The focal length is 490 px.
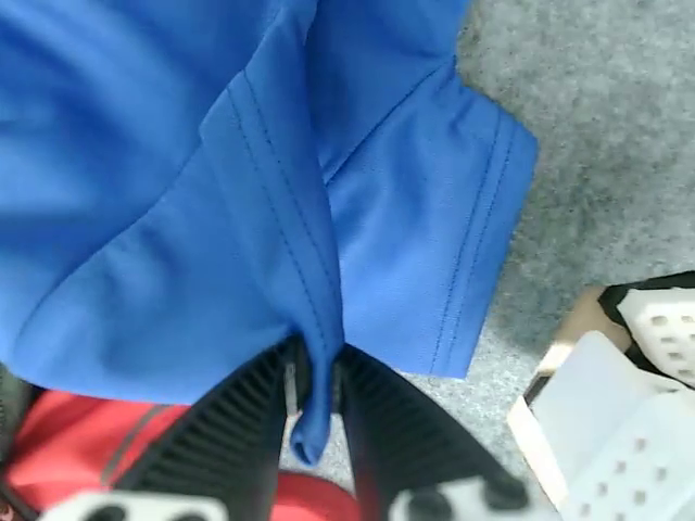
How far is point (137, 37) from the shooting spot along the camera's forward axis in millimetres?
154

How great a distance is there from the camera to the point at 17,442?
0.21 meters

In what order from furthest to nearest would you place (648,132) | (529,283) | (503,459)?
(503,459) > (529,283) > (648,132)

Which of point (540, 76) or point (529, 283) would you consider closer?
point (540, 76)

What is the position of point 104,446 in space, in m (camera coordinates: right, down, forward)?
(-0.088, 0.068, 0.180)

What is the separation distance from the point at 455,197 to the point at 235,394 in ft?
0.39

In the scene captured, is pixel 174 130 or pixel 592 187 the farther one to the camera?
pixel 592 187

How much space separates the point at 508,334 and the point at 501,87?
0.328ft

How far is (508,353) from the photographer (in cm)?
21.1

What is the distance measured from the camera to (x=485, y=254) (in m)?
0.19

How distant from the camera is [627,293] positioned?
0.642ft

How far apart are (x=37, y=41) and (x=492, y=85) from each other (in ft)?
0.50

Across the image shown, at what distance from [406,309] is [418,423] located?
109mm

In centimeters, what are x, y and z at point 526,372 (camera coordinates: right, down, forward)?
(7.8, 4.8, 21.3)

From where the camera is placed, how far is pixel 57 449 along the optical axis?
0.19 m

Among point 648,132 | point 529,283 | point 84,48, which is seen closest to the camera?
point 84,48

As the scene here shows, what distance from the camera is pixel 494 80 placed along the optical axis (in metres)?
0.18

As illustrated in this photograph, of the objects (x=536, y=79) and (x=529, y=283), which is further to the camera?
(x=529, y=283)

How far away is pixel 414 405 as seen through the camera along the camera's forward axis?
0.10 meters

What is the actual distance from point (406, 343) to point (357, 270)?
3.9 centimetres

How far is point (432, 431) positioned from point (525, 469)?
16.7 cm

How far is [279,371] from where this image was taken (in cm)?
11.5

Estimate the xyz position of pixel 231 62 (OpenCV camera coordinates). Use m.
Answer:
(-0.036, -0.064, 0.157)
